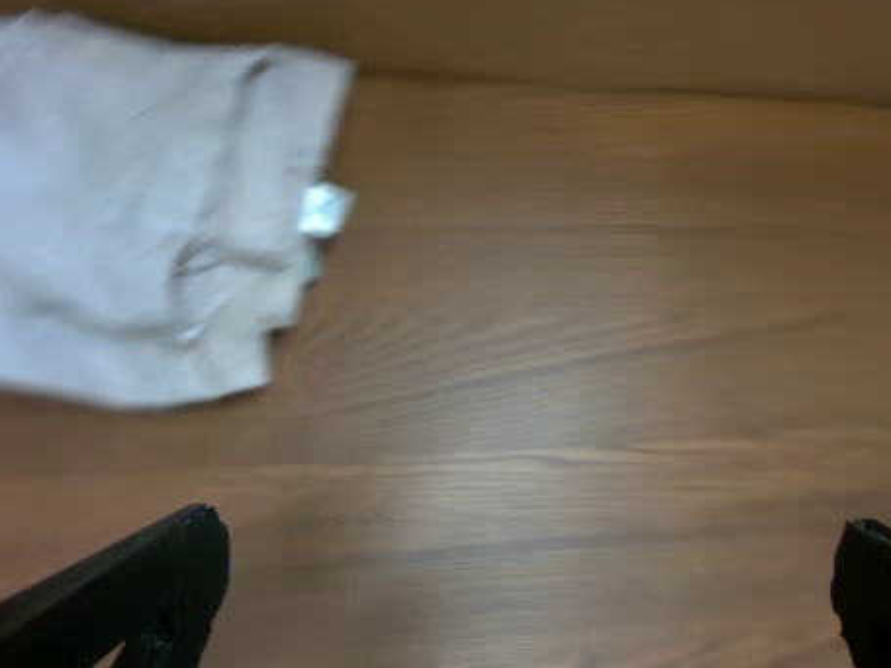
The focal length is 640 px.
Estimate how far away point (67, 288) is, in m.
0.421
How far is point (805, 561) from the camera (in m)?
0.557
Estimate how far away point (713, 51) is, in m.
0.633
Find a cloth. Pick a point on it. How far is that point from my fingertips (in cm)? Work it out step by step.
Where the fingertips would meet: pixel (529, 542), depth ≈ 9.5 cm
Cloth: pixel (116, 157), depth ≈ 44.1 cm
Ahead = object depth − fingertip depth = 44.1 − 9.5 = 34.6 cm
Right of the fingertips ≈ -29.3 cm
Down from the fingertips ≈ -14.5 cm
Distance = √(ahead² + right² + down²) = √(34.6² + (-29.3)² + (-14.5)²) = 47.6 cm
